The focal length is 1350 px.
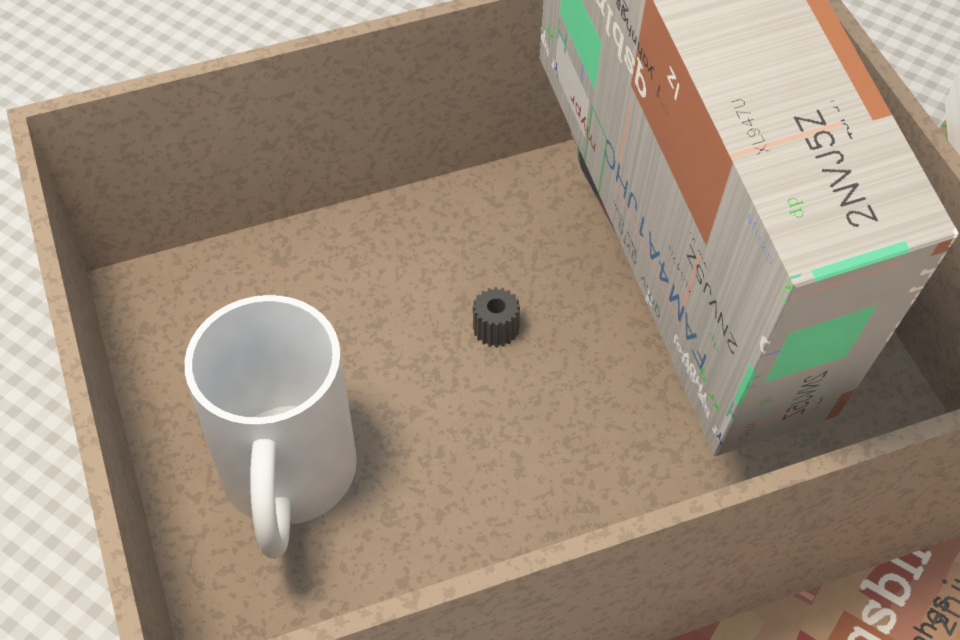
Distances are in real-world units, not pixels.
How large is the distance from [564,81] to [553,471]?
7.28 inches

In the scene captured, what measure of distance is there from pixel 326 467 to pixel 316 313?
7.1 cm

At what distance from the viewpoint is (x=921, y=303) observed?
2.162 ft

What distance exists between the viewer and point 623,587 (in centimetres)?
53.1

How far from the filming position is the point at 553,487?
2.102ft

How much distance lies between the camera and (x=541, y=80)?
723 mm

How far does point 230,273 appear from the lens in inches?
28.18

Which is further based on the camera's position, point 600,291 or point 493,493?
point 600,291

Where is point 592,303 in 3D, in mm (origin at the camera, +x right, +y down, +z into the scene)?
(59, -9, 704)

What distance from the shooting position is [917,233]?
0.434 m

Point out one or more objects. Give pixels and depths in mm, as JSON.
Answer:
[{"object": "gear", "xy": [496, 317], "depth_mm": 674}]

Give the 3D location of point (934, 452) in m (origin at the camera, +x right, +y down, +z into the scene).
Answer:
(0.180, 0.053, 0.534)

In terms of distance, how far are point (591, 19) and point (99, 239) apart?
0.972 ft

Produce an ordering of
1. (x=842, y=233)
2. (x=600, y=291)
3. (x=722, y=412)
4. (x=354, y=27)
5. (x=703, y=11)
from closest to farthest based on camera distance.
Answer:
1. (x=842, y=233)
2. (x=703, y=11)
3. (x=722, y=412)
4. (x=354, y=27)
5. (x=600, y=291)

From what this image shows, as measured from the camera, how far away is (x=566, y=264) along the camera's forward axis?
0.719m

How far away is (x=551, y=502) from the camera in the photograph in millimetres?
636

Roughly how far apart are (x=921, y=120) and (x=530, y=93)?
209 mm

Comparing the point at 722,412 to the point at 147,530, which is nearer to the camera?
the point at 722,412
